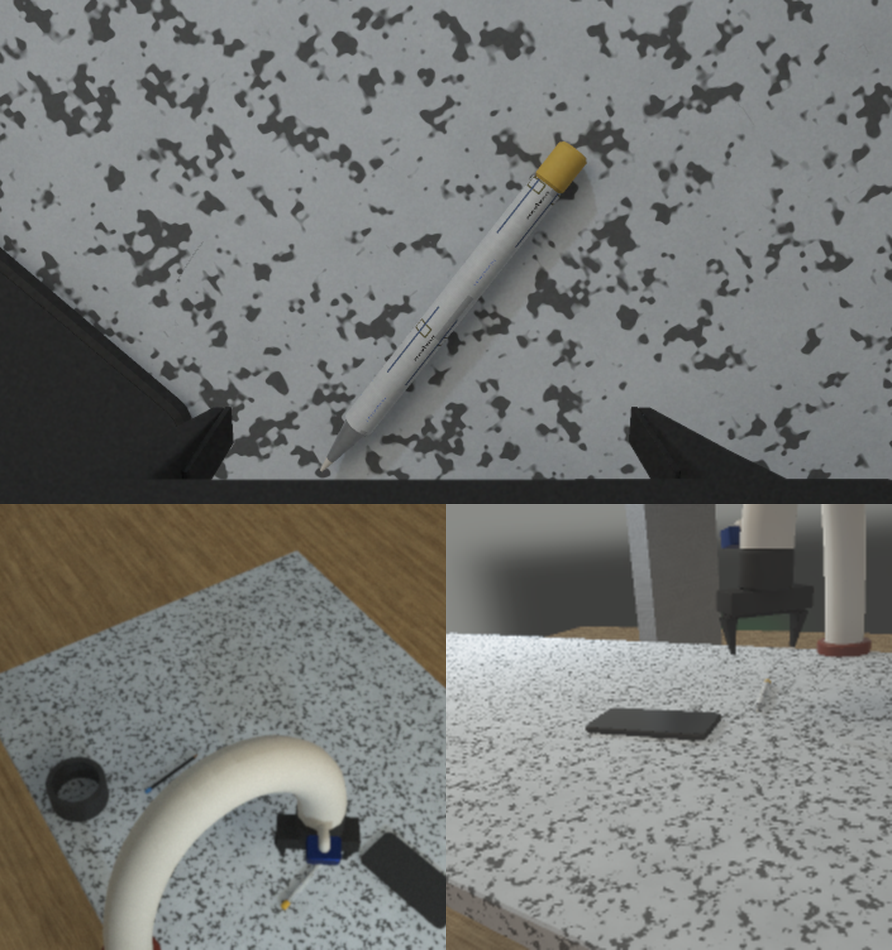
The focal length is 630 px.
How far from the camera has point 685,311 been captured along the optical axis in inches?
7.80

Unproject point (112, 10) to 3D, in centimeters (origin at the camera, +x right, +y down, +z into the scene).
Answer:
(-9.9, -7.1, 18.4)

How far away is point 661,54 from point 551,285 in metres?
0.075

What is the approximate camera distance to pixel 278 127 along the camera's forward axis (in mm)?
190

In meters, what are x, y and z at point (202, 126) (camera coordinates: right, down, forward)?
(-0.074, -0.038, 0.190)

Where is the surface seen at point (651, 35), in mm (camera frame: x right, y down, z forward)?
(59, -62, 183)

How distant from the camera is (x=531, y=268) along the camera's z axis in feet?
0.645

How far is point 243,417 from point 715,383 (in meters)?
0.153

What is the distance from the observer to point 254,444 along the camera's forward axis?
20.9cm

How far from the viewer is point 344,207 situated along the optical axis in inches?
7.64

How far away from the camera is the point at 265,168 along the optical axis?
19.2 cm

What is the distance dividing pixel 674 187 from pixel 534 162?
0.042 meters

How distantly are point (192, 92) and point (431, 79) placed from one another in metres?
0.073

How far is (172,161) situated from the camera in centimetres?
19.2

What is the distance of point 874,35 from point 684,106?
0.056 meters

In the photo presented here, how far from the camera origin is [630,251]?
0.640 feet

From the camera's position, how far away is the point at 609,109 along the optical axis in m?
0.187
